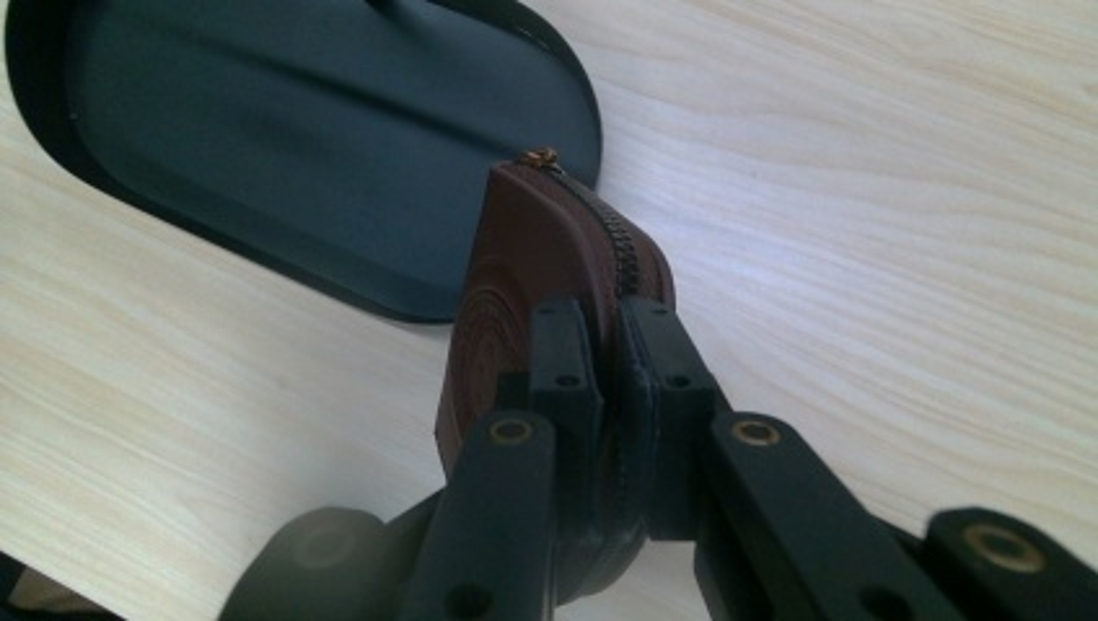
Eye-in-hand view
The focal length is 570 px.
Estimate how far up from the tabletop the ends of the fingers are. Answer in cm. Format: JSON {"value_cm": 15.7}
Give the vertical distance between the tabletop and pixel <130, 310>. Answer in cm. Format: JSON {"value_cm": 0.0}
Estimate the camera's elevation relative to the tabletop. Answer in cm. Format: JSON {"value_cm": 27.0}
